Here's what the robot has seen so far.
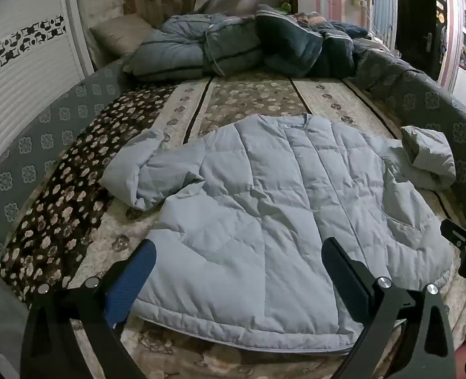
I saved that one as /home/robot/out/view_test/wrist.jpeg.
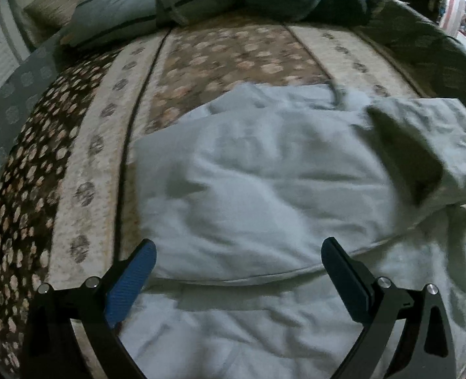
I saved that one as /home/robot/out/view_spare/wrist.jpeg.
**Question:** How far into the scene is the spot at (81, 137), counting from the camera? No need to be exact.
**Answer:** 36 cm.

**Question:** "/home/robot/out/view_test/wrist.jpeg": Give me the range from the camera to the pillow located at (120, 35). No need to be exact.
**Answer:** 109 cm.

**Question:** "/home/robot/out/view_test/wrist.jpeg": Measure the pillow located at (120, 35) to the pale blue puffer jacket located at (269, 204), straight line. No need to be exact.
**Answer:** 179 cm.

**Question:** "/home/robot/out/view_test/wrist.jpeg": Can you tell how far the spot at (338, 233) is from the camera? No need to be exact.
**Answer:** 29 cm.

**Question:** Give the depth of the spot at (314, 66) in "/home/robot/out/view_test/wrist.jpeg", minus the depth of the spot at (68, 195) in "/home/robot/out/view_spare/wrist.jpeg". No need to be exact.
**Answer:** 56 cm.

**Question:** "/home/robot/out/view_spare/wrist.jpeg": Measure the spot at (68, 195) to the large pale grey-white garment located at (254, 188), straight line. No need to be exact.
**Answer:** 36 cm.

